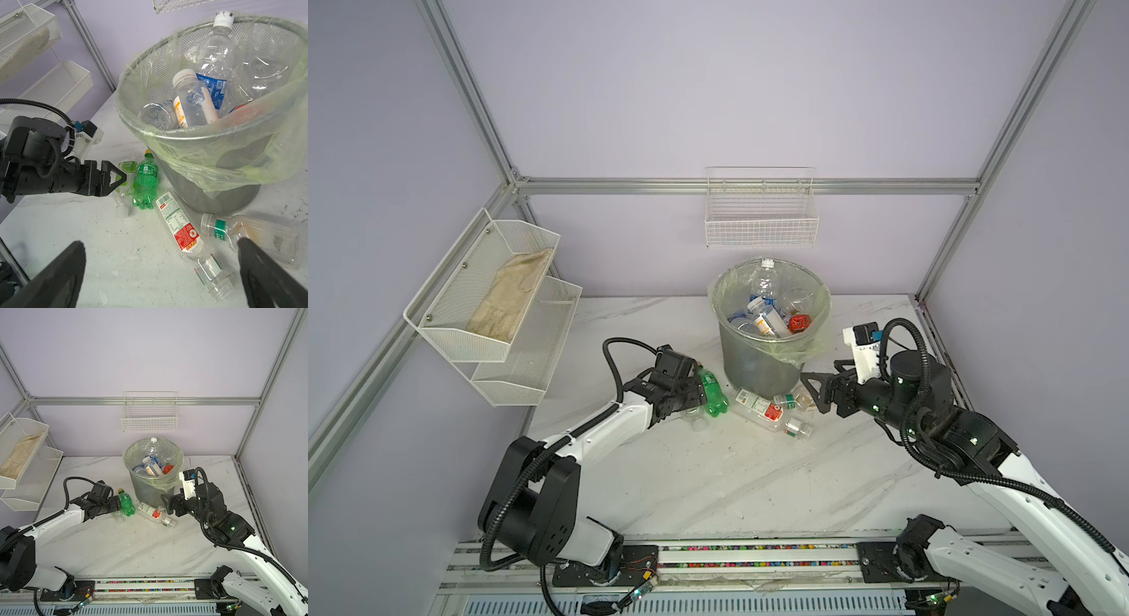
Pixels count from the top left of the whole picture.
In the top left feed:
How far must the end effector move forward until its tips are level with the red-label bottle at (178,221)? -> 0.184 m.
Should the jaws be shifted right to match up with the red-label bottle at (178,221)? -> yes
